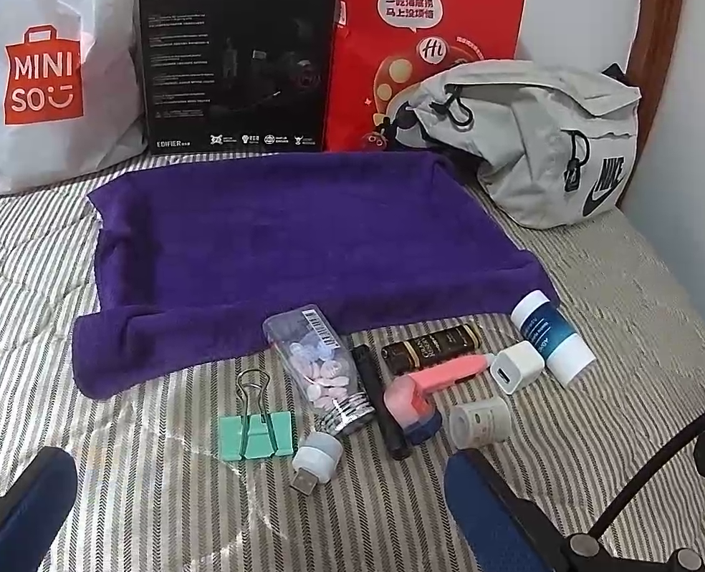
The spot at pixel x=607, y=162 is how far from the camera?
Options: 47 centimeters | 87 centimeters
47 centimeters
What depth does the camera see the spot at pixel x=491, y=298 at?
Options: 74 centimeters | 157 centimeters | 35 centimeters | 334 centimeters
35 centimeters
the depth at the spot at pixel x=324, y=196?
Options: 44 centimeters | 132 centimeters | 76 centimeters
44 centimeters
